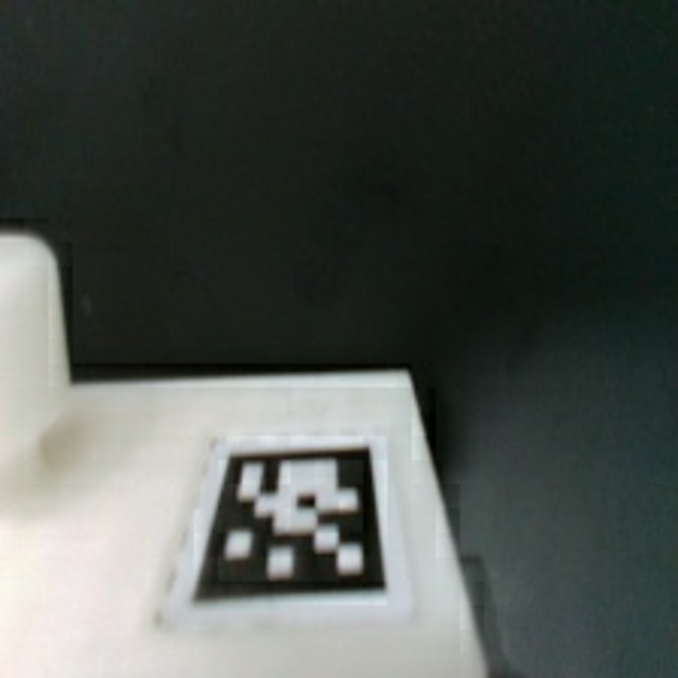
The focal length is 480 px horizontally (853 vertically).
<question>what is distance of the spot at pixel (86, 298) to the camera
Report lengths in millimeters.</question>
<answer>around 83 millimeters</answer>
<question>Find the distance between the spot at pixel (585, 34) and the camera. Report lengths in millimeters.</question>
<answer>around 76 millimeters</answer>
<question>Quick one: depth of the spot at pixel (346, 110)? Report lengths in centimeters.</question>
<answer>around 7.8 centimeters</answer>
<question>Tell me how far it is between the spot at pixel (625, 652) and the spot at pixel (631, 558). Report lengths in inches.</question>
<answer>around 0.5 inches</answer>
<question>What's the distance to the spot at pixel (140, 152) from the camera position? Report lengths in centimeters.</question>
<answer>around 7.8 centimeters</answer>
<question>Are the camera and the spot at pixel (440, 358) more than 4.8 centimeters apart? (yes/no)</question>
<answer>yes</answer>
